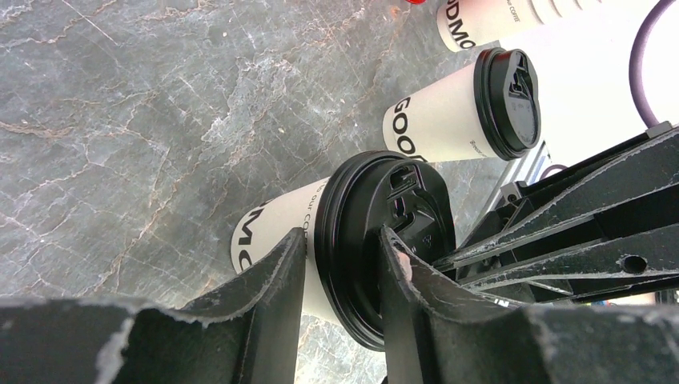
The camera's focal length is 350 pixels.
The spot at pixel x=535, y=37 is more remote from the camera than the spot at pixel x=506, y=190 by 33.2 cm.
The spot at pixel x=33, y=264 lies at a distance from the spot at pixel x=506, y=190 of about 26.2 cm.
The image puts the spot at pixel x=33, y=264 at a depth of 15.8 cm.
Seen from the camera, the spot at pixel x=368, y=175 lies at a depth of 14.4 cm.
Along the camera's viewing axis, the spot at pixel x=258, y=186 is 24.1 cm out.
